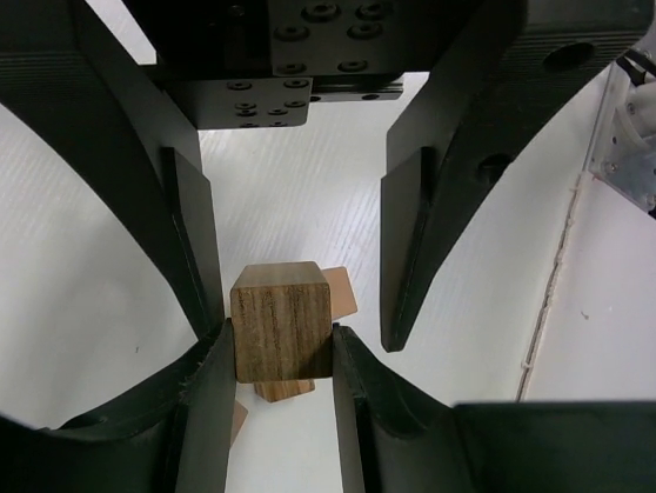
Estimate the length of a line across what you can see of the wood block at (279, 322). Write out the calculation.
Actual span ≈ 2.9 cm
Opposite edges: (233, 325), (330, 319)
Apparent span = √((330 - 233)² + (325 - 319)²) = 97 px
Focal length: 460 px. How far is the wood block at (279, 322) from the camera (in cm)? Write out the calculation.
Depth = focal length · actual span / apparent span = 460 · 2.9 / 97 = 13.8 cm
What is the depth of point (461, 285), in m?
0.35
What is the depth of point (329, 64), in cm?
11.1
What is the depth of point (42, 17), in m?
0.07
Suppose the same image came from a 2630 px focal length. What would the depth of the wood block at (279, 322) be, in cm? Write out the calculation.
Depth = focal length · actual span / apparent span = 2630 · 2.9 / 97 = 78.6 cm
